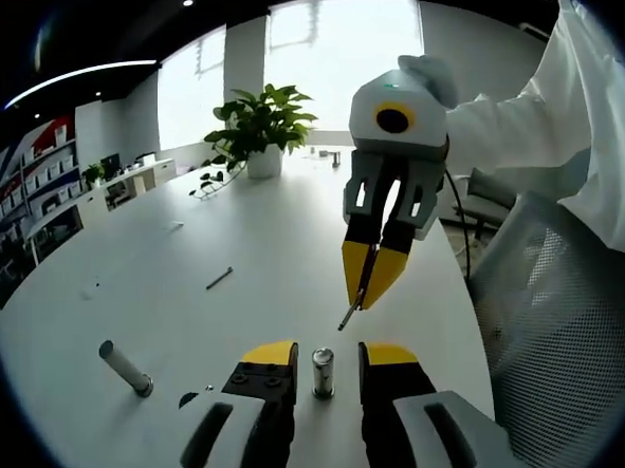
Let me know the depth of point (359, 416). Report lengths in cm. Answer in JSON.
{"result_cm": 12.8}
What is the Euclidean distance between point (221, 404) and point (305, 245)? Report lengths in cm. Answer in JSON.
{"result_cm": 31.6}
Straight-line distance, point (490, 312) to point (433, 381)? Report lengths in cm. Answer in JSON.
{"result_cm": 13.3}
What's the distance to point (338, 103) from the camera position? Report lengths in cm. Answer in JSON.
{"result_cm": 208.1}
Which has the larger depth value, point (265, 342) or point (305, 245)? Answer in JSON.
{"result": "point (305, 245)"}
